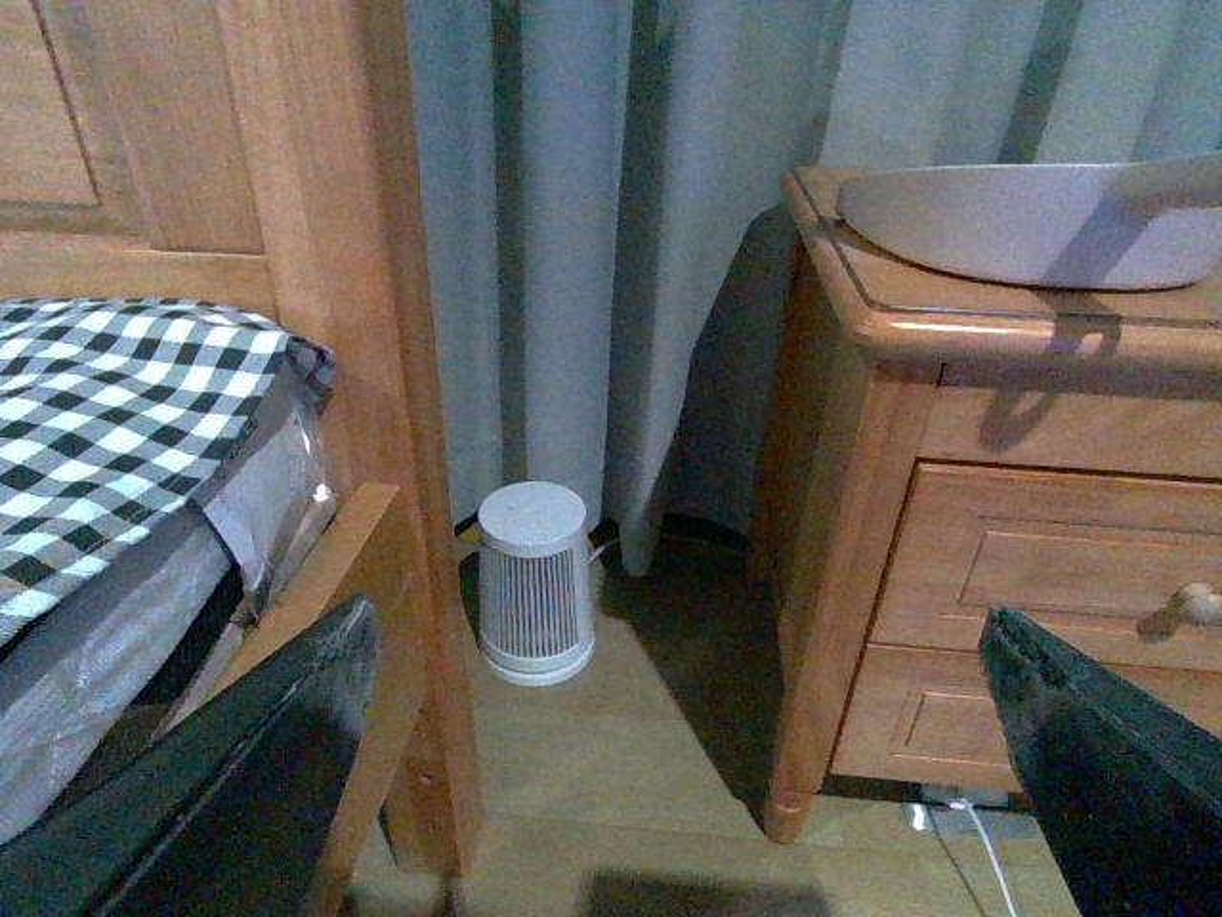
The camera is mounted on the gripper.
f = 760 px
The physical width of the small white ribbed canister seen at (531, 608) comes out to 124 mm.
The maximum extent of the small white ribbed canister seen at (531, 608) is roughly 224 mm.
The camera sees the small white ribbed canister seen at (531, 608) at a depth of 816 mm.
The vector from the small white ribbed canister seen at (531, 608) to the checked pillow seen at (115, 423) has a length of 563 mm.
